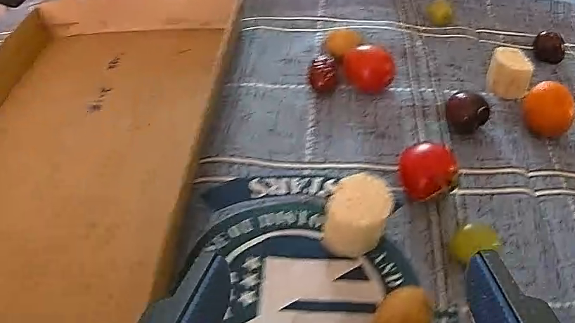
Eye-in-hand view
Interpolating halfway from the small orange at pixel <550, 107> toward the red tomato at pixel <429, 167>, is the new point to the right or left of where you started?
left
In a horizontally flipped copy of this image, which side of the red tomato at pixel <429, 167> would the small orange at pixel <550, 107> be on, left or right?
left
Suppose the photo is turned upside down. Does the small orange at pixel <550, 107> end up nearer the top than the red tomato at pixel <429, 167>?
no
